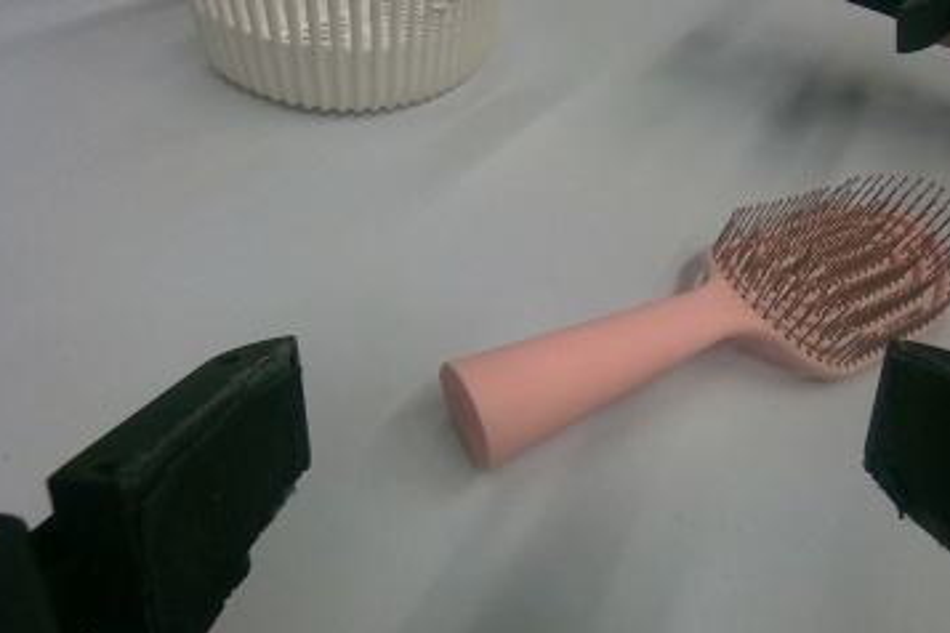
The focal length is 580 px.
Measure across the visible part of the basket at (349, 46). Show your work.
Real size ≈ 12.5 cm
Edge pixels: (208, 57), (485, 57)
Apparent size = 485 - 208 = 277 px
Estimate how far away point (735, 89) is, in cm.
35.0
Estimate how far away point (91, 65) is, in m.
0.252
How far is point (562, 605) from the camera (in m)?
0.146
